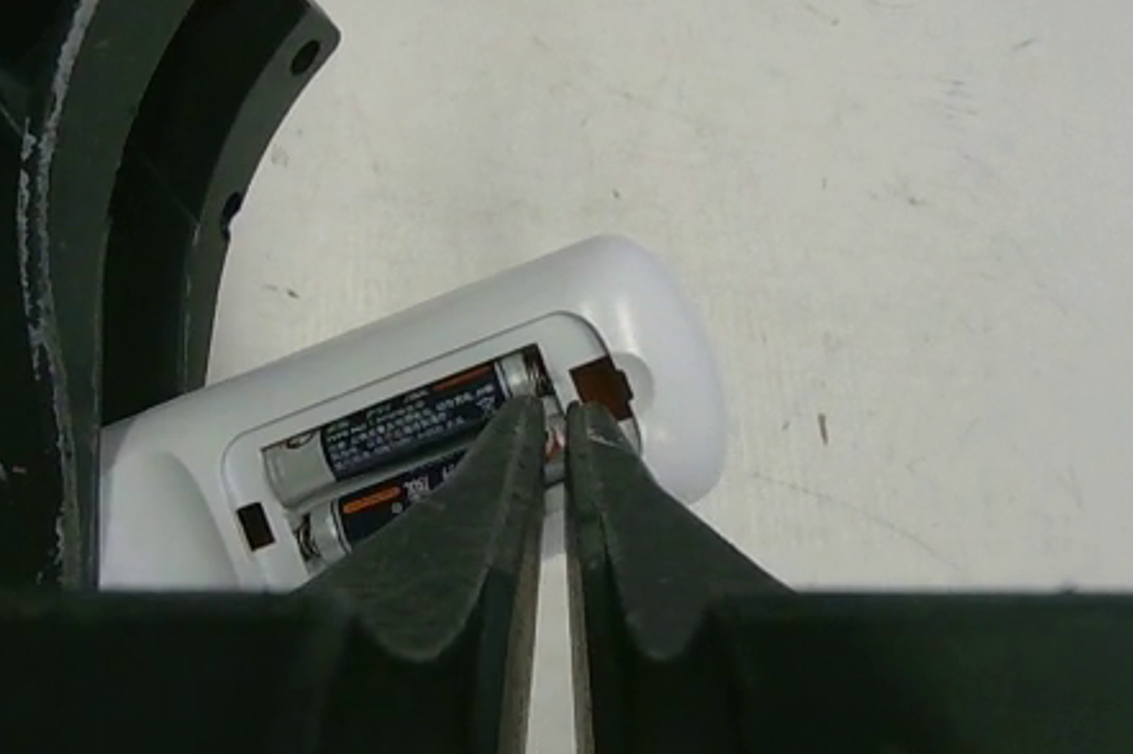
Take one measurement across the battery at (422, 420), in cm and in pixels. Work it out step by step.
Physical span ≈ 4.3 cm
Edge pixels: (270, 481), (541, 373)
Apparent span = √((541 − 270)² + (481 − 373)²) = 292 px
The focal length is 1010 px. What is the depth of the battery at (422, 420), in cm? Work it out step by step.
Distance = focal length × physical span ÷ apparent span = 1010 × 4.3 ÷ 292 = 14.9 cm
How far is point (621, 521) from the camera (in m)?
0.098
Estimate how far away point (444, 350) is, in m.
0.149
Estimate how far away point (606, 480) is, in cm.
11.1
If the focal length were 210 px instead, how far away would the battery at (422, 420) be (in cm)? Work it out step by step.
Distance = focal length × physical span ÷ apparent span = 210 × 4.3 ÷ 292 = 3.1 cm
